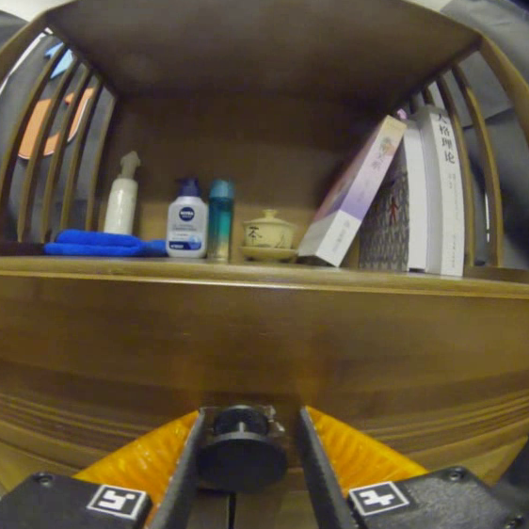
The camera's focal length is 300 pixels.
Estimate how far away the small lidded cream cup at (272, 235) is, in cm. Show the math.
Physical span ≈ 6.9 cm
Edges: (242, 234), (295, 237)
Apparent span = √((295 − 242)² + (237 − 234)²) = 53 px
Depth = focal length × physical span ÷ apparent span = 300 × 6.9 ÷ 53 = 39.1 cm
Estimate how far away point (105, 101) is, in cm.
38.0
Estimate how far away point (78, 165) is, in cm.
35.7
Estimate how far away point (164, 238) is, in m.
0.454
